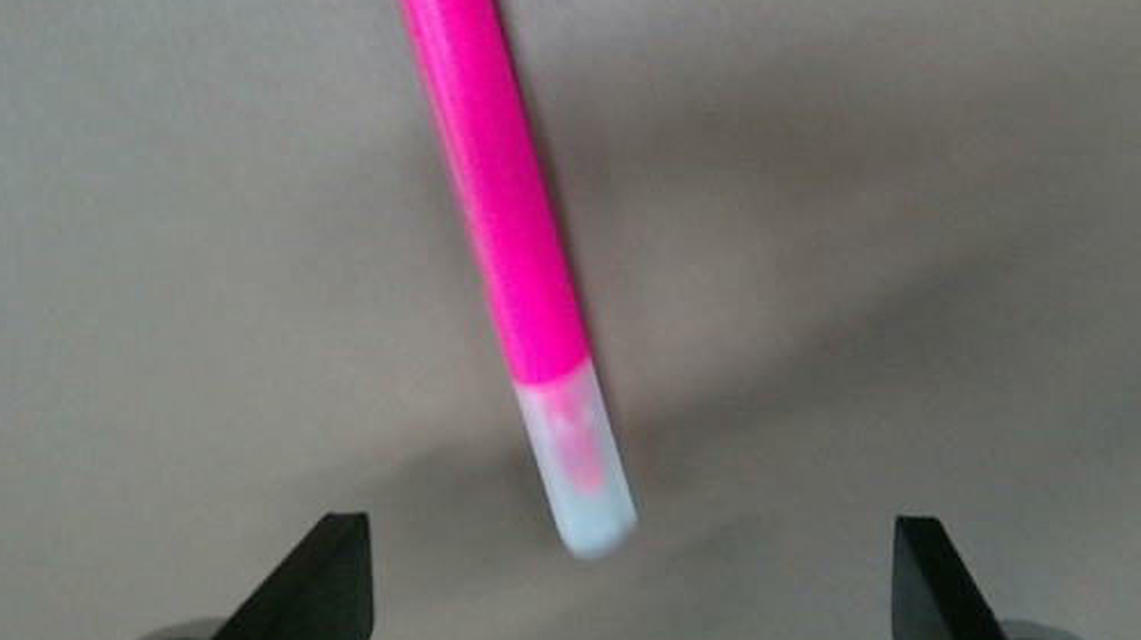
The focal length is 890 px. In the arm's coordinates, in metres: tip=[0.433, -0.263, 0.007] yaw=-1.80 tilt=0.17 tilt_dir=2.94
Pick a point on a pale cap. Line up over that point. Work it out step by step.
Pale cap: at (577, 478)
Where the gripper would land: (638, 502)
Gap right in the image ~ -0.011 m
Gap up in the image ~ 0.007 m
Image right, in the arm's axes = (cos(yaw), sin(yaw)) = (cos(-1.80), sin(-1.80)) = (-0.227, -0.974)
Image up, in the arm's axes = (-sin(yaw), cos(yaw)) = (0.974, -0.227)
Move = gap right * image right + gap up * image up = -0.011 * (-0.227, -0.974) + 0.007 * (0.974, -0.227) = (0.009, 0.009) m
New position = tip + move = (0.433, -0.263) + (0.009, 0.009) = (0.442, -0.254) m
Length of the move = sqrt(0.009**2 + 0.009**2) = 0.013 m
Already lined up (within 0.02 m)? 0.013 < 0.02, so yes
